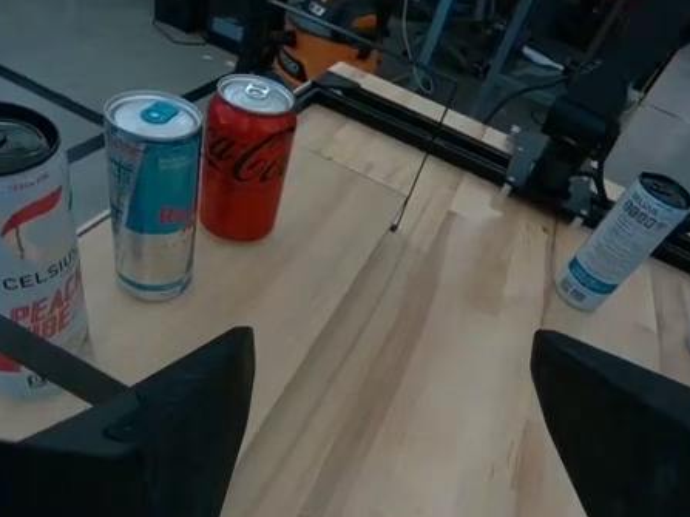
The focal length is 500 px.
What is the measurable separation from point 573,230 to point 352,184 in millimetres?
346

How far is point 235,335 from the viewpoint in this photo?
0.322 ft

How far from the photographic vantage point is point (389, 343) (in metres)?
0.45

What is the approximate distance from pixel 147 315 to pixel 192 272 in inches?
1.80

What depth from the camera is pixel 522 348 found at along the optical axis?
48.7 centimetres

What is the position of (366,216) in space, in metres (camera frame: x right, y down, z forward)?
(0.022, -0.041, 0.500)

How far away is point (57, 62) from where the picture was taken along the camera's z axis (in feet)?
7.54

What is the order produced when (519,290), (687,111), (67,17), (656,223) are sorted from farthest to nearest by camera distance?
(687,111)
(67,17)
(519,290)
(656,223)

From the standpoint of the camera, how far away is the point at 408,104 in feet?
2.70

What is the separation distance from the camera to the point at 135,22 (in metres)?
2.84

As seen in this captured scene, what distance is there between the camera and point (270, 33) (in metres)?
2.47

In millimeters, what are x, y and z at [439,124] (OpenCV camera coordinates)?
(147, -209, 778)

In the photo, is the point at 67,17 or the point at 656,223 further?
the point at 67,17

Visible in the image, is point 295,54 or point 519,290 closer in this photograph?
point 519,290

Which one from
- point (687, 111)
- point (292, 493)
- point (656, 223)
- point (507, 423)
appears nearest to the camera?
point (292, 493)

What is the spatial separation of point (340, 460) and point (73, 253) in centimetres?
22.4

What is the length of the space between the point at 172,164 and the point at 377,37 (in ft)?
7.92

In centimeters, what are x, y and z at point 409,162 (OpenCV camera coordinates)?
(9.1, -13.4, 70.3)

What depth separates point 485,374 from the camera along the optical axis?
451 millimetres

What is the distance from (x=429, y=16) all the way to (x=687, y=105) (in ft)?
8.28

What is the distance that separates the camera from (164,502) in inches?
2.58

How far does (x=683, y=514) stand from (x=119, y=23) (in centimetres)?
326.0

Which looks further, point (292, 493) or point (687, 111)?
point (687, 111)
